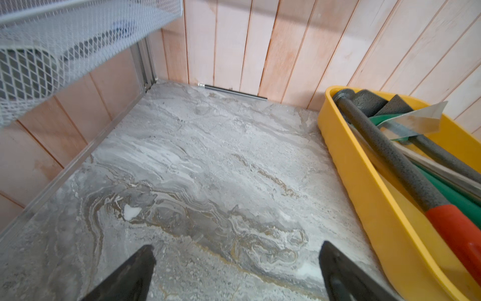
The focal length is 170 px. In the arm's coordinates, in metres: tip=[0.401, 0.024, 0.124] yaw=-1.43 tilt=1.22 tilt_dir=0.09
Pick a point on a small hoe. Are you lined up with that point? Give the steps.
Small hoe: at (416, 121)
Where the gripper would land if lowered vertically: (222, 282)
Error right in the picture ≈ 0.357 m
Error up in the picture ≈ 0.233 m
Picture right, in the arm's axes = (cos(yaw), sin(yaw)) = (cos(-1.43), sin(-1.43)) = (0.140, -0.990)
Picture up, in the arm's axes = (-sin(yaw), cos(yaw)) = (0.990, 0.140)
Move = error right × picture right + error up × picture up = 0.357 × (0.140, -0.990) + 0.233 × (0.990, 0.140) = (0.281, -0.321) m
Goal = tip + move = (0.401, 0.024) + (0.281, -0.321) = (0.682, -0.297) m
Length of the move = √(0.281² + (-0.321)²) = 0.427 m
Lined up (within 0.02 m)? 0.427 ≥ 0.02, so no
